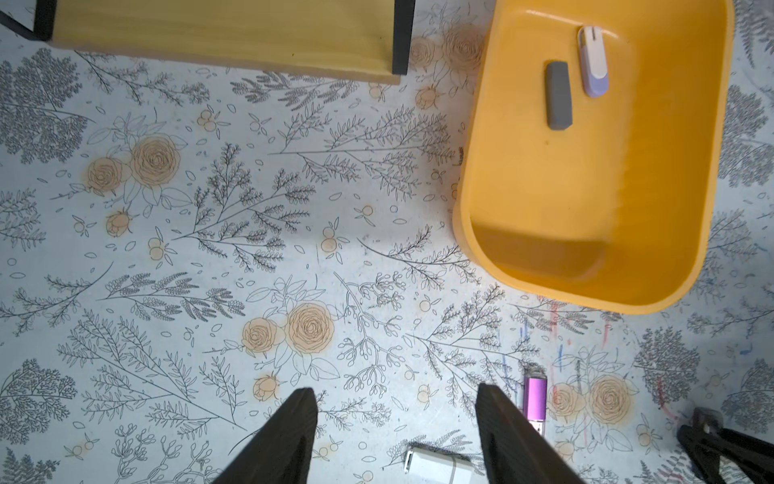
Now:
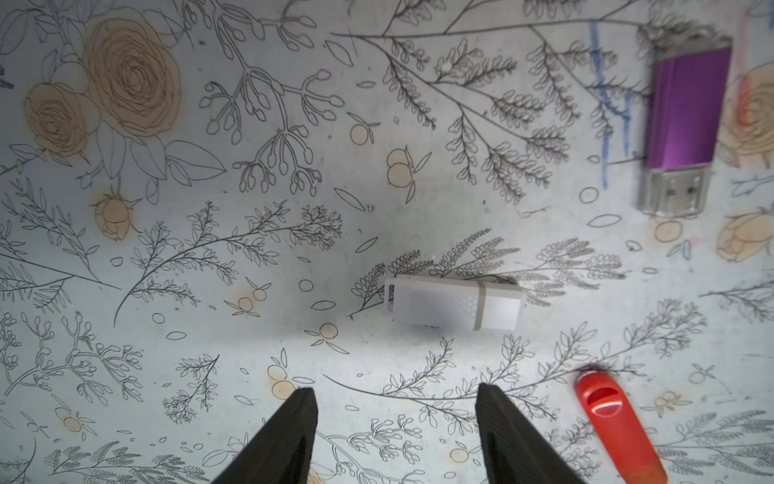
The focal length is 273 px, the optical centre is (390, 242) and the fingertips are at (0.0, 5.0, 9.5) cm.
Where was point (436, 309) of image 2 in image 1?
[430, 471]
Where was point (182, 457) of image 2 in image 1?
out of view
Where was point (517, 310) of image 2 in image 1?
[469, 477]
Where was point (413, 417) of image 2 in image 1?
out of view
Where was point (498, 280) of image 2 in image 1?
[461, 458]
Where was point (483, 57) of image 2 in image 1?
[464, 357]
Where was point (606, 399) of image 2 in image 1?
out of view
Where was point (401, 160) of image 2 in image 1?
[424, 390]
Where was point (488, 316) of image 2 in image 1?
[456, 478]
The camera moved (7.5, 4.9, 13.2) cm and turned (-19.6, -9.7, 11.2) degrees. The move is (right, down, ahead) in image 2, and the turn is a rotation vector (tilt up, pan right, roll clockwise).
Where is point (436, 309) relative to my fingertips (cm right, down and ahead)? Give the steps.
In image 1: (430, 471)
Lens distortion: small
Without the rotation = (430, 471) rotated by (19.6, 9.7, -11.2) degrees = (497, 337)
Shift in x = 497 - 436 = 61 px
Pixels from centre = 497 - 390 = 107 px
Depth = (focal length * move right - pixels from centre * move ahead) / shift = (273 * 7.5 - 107 * 13.2) / 61 = (2047.5 - 1412.4) / 61 = 635.1 / 61 = 10.4 cm
Right of the camera: about 1.7 cm
Down from the camera: about 2.4 cm
Offset = (right, down, depth) - fingertips = (1.7, 2.4, 10.4) - (0.0, 5.0, 9.5) = (1.7, -2.6, 0.9) cm
Is that point where the fingertips would close? no
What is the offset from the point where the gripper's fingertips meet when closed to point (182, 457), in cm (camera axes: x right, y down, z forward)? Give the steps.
In image 1: out of view, so can't triangulate
Depth: about 15.4 cm
Right of the camera: about -11.8 cm
Down from the camera: about 11.4 cm
Offset = (right, down, depth) - fingertips = (-11.8, 11.4, 15.4) - (0.0, 5.0, 9.5) = (-11.8, 6.4, 5.9) cm
Is that point where the fingertips would close? no
